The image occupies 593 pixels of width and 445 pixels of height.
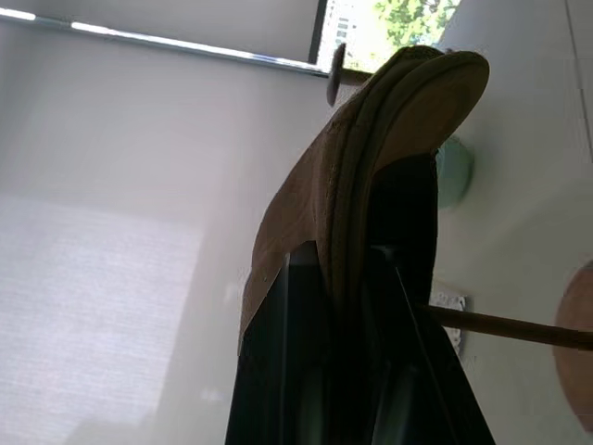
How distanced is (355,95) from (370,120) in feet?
0.04

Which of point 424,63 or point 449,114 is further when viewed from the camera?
point 449,114

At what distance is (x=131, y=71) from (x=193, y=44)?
0.550 feet

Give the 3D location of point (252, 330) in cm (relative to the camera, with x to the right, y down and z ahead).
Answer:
(-0.8, 1.9, 6.6)

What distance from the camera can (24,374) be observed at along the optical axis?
69.2cm

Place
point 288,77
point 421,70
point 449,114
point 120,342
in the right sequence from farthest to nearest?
point 288,77 → point 120,342 → point 449,114 → point 421,70

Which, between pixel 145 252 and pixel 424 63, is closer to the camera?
pixel 424 63

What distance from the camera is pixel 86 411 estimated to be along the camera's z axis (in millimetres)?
687

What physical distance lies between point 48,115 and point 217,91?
0.39m

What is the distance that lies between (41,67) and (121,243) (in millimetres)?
493

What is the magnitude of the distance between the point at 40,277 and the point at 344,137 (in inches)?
33.73

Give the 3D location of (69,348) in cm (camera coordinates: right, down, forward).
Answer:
(-44.5, 24.6, 71.4)

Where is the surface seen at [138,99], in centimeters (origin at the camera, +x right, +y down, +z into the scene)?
(-37.5, -29.6, 86.8)

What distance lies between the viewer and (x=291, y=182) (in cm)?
16.0

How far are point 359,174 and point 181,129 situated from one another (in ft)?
2.81

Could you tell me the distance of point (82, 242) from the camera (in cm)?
76.6

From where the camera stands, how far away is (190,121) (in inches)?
34.04

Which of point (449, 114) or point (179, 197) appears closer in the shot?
point (449, 114)

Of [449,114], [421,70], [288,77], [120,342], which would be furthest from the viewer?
[288,77]

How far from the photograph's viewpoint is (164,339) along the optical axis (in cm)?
73.3

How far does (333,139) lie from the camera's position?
0.260 ft

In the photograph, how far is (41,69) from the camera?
2.851ft

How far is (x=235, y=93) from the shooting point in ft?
2.96
